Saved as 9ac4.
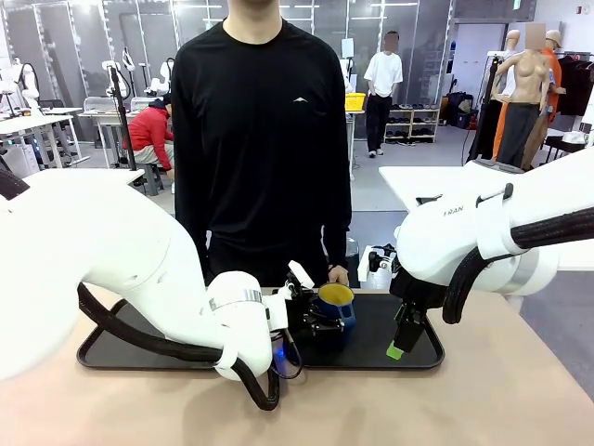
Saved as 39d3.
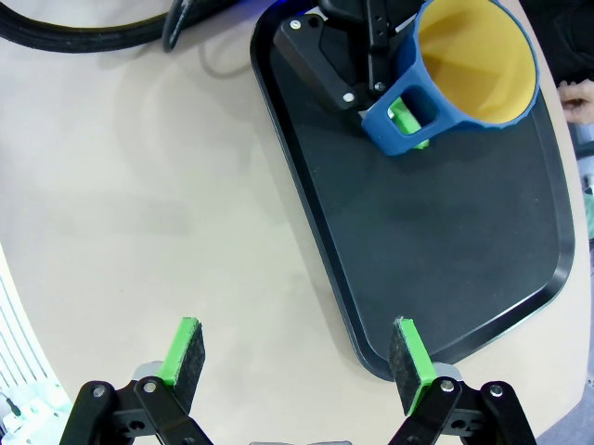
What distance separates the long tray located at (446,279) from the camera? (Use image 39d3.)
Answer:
10.6 inches
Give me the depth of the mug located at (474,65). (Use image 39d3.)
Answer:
7.2 inches
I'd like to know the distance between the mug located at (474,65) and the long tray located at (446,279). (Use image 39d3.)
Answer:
6.9 inches
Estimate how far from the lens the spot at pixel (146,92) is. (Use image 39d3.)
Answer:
9.2 inches
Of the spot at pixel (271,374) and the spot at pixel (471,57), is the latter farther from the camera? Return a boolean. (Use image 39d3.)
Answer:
false
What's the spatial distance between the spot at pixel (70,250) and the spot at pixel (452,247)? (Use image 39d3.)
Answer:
12.9 inches
